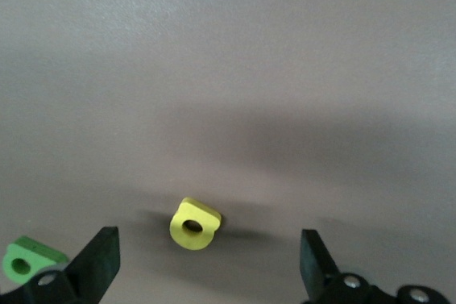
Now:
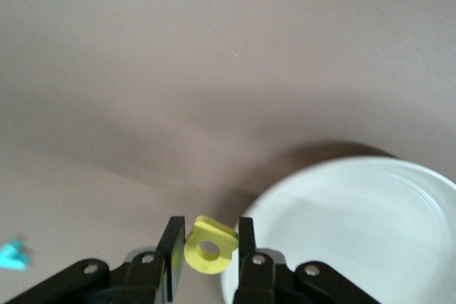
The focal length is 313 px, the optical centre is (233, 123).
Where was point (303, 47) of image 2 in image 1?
out of view
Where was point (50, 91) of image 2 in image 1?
[235, 218]
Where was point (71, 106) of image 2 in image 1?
[262, 233]
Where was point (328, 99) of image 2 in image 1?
out of view
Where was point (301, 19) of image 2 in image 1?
out of view
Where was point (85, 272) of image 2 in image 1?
on the gripper
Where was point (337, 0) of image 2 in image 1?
out of view
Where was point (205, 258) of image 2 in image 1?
moved
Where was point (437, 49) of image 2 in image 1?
out of view
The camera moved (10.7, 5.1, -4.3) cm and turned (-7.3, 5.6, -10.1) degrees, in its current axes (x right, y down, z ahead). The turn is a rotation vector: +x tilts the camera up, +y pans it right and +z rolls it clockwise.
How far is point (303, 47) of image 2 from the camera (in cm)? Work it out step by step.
Match in image 1: out of view, so can't triangulate
Depth ≈ 21.1 cm
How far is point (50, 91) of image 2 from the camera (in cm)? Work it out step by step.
Match in image 1: (235, 218)
Lens distortion: small
Without the rotation = (235, 218) rotated by (7.3, -5.6, 10.1) degrees = (192, 173)
Parallax in x = 192 − 50 = 142 px
Pixels from centre = 192 − 233 = -41 px
Depth = (focal length × move right − pixels from centre × move ahead) / parallax = (313 × 10.7 − (-41) × (-4.3)) / 142 = (3349.1 − 176.3) / 142 = 3172.8 / 142 = 22.3 cm
